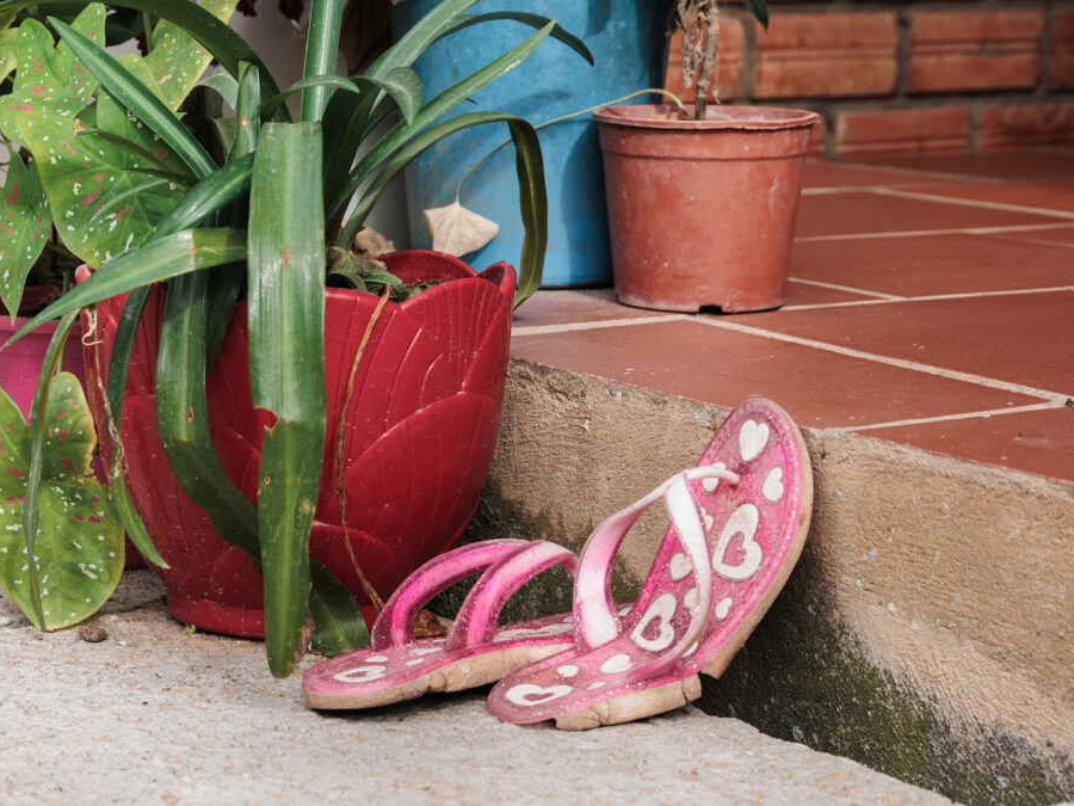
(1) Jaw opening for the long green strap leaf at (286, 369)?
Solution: 0.032 m
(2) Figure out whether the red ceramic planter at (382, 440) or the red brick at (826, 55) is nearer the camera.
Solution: The red ceramic planter
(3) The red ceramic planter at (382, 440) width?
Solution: 0.211 m
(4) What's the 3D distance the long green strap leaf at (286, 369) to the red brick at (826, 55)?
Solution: 1.400 m
